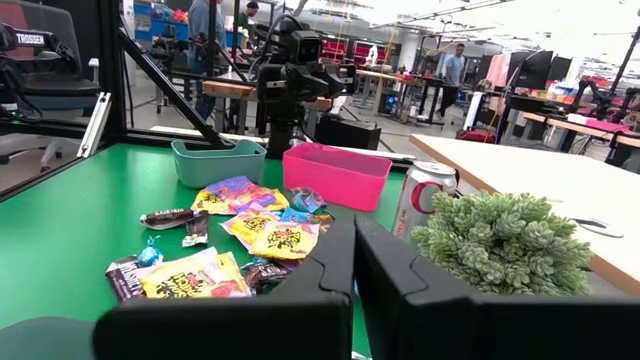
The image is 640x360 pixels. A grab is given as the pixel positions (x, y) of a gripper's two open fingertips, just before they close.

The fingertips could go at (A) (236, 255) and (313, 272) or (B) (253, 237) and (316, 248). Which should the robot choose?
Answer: B

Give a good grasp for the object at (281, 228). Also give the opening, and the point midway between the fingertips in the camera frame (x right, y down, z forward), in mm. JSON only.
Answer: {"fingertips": [[256, 229], [322, 242]], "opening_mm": 90, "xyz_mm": [-38, 75, 428]}

